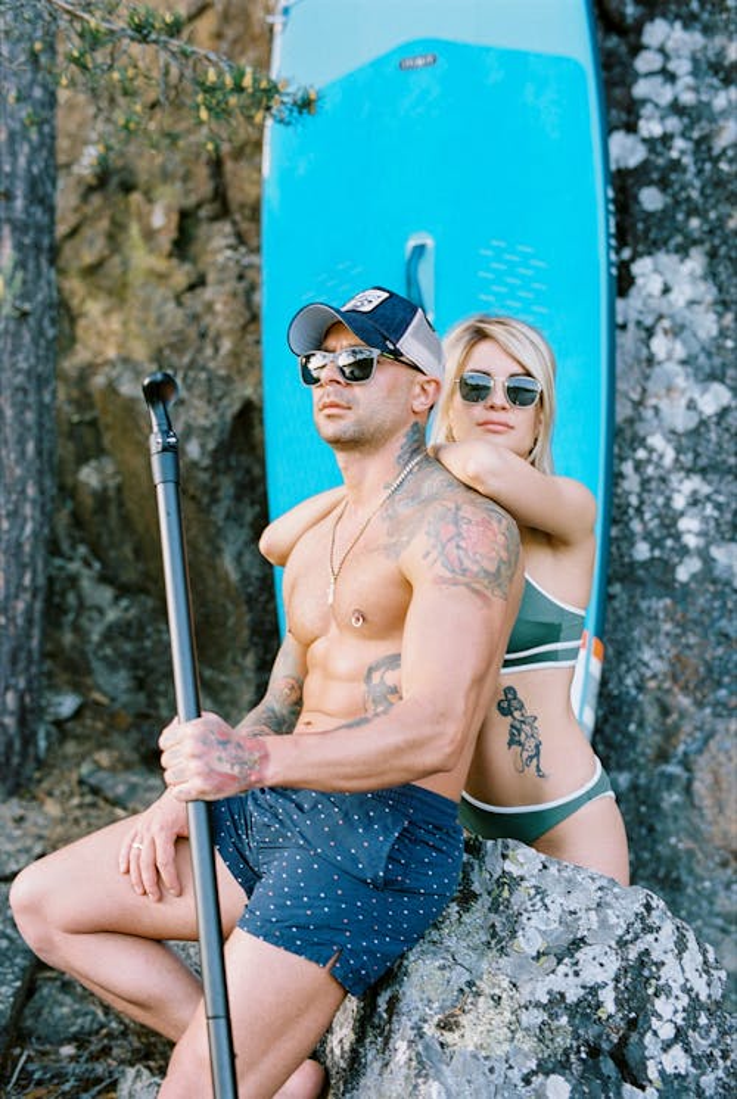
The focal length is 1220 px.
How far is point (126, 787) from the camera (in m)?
4.184
